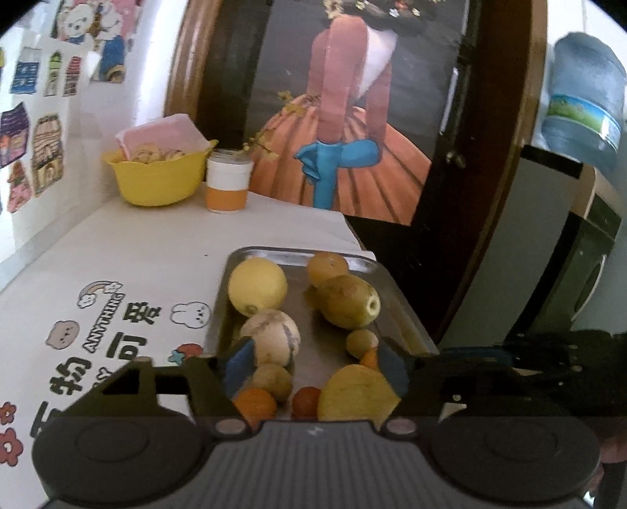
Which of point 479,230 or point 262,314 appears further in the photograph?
point 479,230

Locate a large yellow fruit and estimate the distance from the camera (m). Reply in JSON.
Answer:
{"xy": [358, 395], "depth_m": 0.154}

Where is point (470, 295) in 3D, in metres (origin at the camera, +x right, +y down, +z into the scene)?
(0.486, 0.077, 0.818)

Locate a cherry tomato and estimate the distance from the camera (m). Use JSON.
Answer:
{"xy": [305, 401], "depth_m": 0.179}

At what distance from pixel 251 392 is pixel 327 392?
0.050 m

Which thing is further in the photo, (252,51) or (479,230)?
(479,230)

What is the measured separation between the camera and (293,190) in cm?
85.0

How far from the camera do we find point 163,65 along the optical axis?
43.8 cm

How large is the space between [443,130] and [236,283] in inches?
34.59

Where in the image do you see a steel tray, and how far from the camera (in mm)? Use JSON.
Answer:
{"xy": [396, 292], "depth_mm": 337}

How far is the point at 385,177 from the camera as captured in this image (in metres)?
0.866

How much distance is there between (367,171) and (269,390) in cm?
79.4

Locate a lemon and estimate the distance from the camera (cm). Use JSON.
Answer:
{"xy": [257, 287], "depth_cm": 24.8}

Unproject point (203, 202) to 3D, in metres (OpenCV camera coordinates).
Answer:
(-0.214, -0.133, 0.520)

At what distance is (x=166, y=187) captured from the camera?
42.2cm

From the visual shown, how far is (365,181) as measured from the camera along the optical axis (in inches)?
34.03

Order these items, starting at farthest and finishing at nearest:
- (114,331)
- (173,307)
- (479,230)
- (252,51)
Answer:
1. (479,230)
2. (252,51)
3. (173,307)
4. (114,331)

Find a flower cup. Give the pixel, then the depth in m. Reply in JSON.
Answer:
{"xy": [228, 186], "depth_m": 0.465}

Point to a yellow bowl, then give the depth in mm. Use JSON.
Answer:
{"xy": [154, 180], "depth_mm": 399}

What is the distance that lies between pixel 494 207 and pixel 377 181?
374 mm

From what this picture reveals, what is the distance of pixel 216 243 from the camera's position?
1.279 feet

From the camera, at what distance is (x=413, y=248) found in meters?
1.020

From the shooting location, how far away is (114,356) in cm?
18.6
